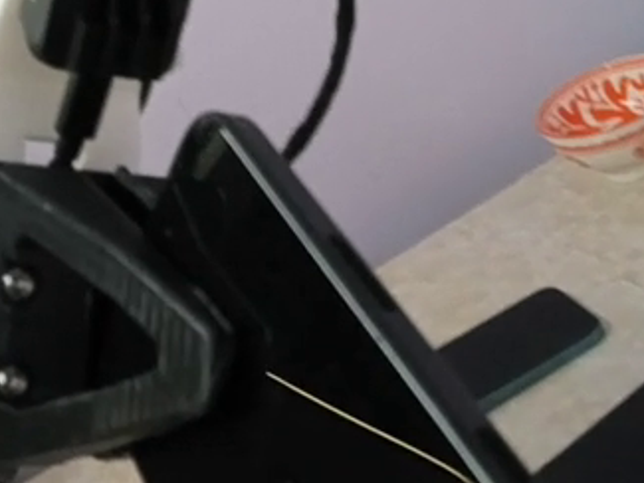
### how far away is the surface at (x=288, y=94) from the camera in this shot
Roughly is fine.
approximately 0.77 m

### Check if the surface at (x=34, y=325) is closer to camera than the surface at (x=86, y=123). Reply YES or NO.
YES

### depth of the surface at (x=627, y=115)
Roughly is fine.
approximately 0.75 m

